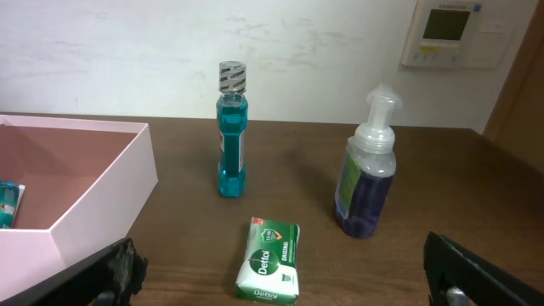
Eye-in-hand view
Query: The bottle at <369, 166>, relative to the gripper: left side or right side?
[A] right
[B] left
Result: A
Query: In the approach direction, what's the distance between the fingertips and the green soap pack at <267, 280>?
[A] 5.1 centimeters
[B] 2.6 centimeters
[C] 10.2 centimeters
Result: C
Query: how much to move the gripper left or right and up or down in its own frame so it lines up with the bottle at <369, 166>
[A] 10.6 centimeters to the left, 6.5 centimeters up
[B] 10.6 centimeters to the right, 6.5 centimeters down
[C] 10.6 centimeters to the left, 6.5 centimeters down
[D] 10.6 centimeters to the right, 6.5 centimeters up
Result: B
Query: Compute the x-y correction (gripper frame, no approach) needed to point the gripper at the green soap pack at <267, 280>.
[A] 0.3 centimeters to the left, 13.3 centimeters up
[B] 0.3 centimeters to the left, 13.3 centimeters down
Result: B
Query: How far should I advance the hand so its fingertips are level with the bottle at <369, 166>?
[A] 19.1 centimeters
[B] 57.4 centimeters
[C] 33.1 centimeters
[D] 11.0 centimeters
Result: A
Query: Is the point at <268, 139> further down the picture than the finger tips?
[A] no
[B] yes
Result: A
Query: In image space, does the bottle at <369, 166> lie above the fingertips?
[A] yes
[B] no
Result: A
